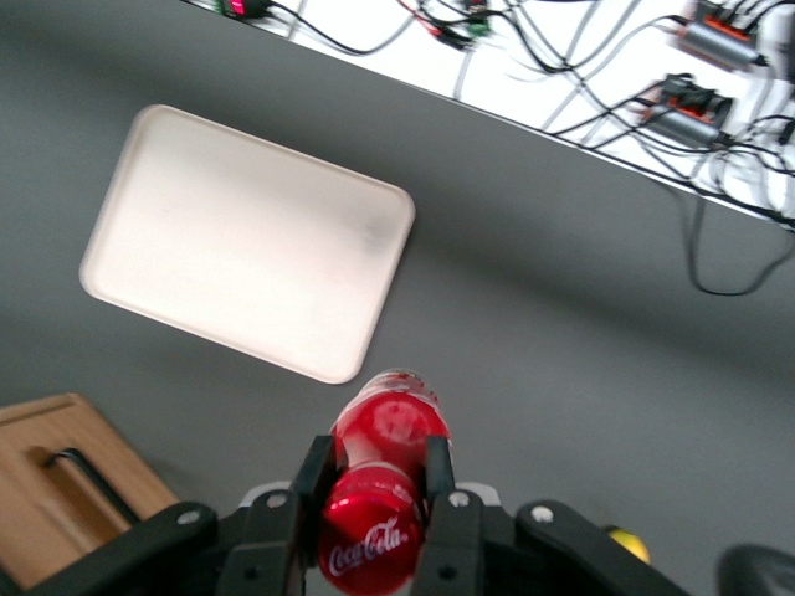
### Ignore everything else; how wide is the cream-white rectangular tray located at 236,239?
~26.6 centimeters

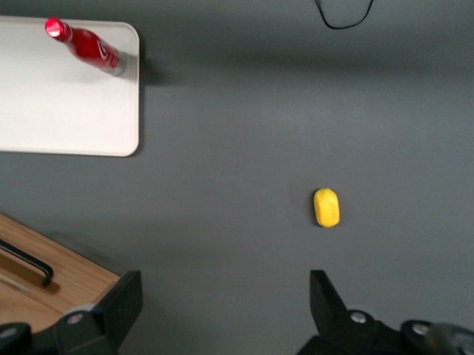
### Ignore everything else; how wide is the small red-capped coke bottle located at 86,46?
~4.9 centimeters

